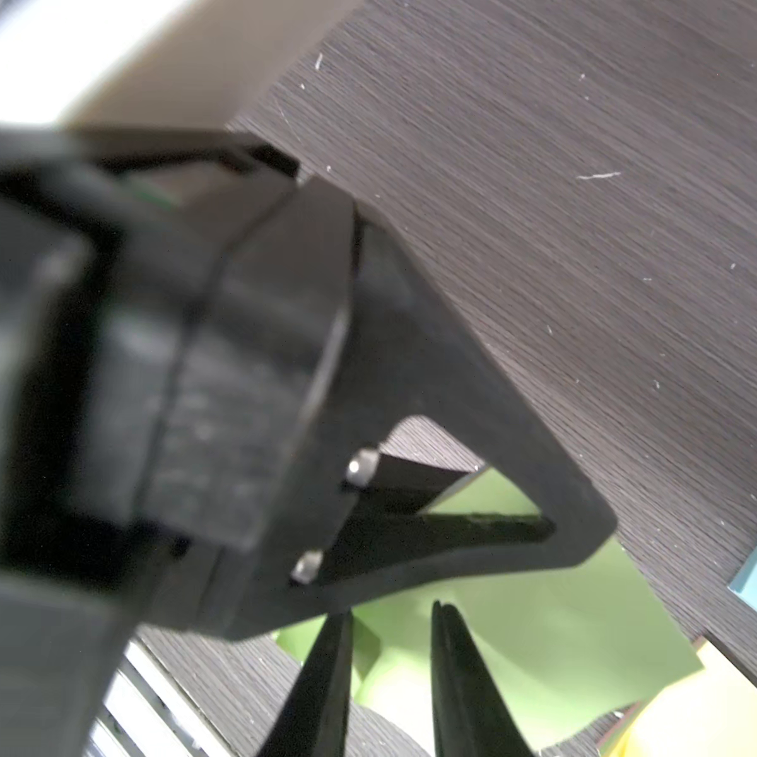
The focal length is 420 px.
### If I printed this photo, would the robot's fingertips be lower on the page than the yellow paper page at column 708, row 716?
No.

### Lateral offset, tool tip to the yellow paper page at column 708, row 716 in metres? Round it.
Right by 0.15 metres.

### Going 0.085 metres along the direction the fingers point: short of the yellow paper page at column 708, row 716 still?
No.

